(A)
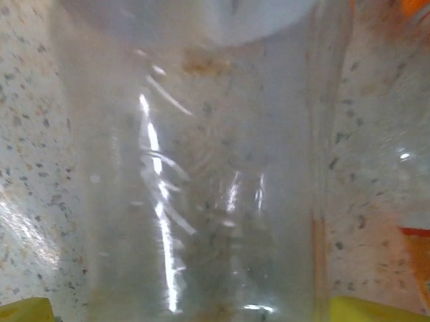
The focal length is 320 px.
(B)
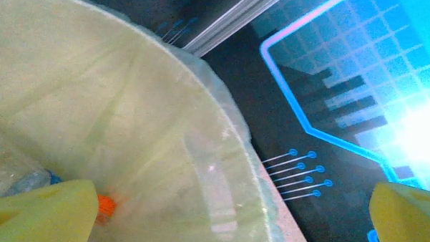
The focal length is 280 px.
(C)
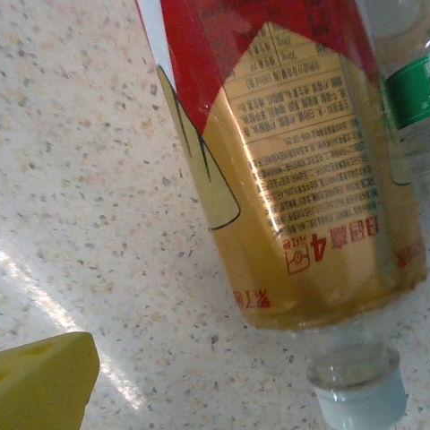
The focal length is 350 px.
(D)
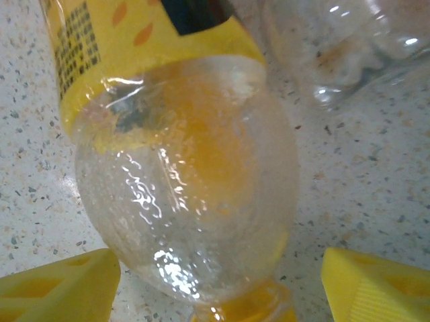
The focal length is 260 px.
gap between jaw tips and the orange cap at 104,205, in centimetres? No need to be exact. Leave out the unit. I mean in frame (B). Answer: 25
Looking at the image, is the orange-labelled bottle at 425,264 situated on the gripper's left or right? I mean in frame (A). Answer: right
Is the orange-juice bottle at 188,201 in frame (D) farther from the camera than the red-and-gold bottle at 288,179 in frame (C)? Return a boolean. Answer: False
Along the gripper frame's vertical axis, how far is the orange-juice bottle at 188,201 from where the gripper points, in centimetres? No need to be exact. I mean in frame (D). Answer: up by 4
